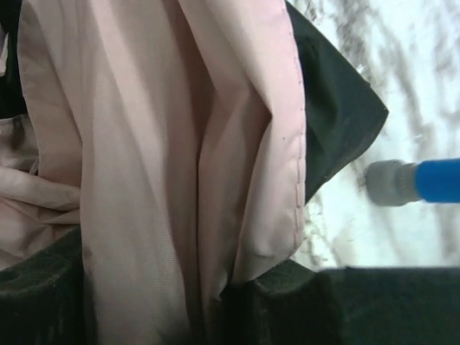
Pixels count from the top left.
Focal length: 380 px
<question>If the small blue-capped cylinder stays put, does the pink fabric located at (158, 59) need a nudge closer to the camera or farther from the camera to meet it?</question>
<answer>farther</answer>
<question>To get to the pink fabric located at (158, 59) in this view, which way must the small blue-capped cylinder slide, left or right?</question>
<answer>left</answer>
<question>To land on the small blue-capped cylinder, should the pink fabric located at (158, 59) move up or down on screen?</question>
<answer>down</answer>
